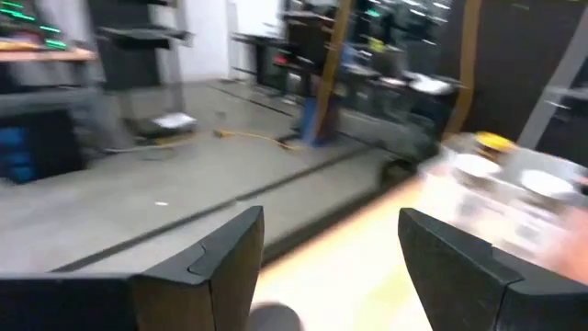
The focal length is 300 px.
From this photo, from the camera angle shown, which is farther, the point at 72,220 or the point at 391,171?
the point at 72,220

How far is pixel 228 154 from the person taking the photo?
10.167 ft

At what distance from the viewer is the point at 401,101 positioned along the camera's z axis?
319.3cm

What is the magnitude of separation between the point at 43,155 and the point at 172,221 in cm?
123.7

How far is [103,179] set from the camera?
98.14 inches

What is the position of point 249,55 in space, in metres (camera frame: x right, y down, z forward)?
(-0.916, -2.185, 5.746)

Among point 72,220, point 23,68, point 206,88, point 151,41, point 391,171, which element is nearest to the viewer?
point 391,171

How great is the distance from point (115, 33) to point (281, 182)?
2.156 metres

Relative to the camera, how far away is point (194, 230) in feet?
6.454

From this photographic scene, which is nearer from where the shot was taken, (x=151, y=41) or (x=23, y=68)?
(x=23, y=68)

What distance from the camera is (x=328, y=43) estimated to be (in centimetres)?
251.1

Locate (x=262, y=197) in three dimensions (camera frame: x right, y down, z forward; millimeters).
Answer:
(-276, 230, 2391)

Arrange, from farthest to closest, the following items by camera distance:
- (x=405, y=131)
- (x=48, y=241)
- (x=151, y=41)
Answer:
(x=405, y=131), (x=151, y=41), (x=48, y=241)

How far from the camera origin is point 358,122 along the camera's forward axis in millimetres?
3872

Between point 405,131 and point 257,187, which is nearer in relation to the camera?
point 257,187

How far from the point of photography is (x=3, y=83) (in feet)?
7.801

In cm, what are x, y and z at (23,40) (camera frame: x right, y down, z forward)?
(-223.2, -104.2, 241.0)

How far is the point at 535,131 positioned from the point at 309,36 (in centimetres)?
202.2

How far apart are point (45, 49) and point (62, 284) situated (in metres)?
3.384

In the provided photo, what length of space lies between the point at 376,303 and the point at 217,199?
210.5 centimetres

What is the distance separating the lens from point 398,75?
2448mm

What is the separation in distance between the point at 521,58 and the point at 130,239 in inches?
99.04

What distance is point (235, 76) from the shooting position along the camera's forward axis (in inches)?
228.16
